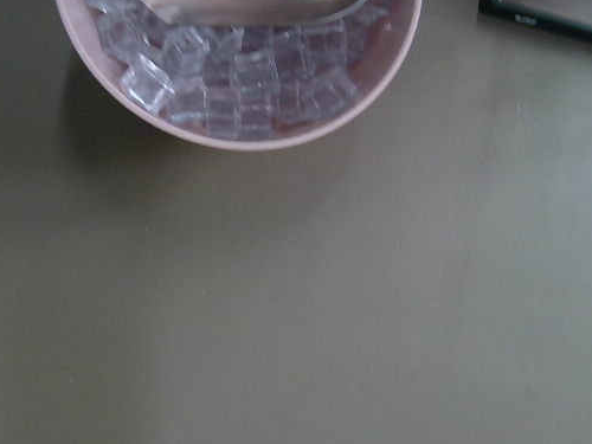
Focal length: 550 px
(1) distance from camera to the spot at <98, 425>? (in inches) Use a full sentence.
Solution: The spot at <98, 425> has a depth from the camera of 14.3 in.
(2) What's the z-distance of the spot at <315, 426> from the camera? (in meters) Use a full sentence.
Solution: The range from the camera to the spot at <315, 426> is 0.387 m.
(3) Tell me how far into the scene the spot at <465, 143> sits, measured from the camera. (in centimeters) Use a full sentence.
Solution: In camera coordinates, the spot at <465, 143> has a depth of 42.2 cm.
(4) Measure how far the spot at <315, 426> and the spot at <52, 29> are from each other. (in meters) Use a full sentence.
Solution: The spot at <315, 426> and the spot at <52, 29> sit about 0.336 m from each other.
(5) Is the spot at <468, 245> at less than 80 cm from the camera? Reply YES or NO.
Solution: YES
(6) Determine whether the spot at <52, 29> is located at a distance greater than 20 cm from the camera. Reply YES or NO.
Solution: YES
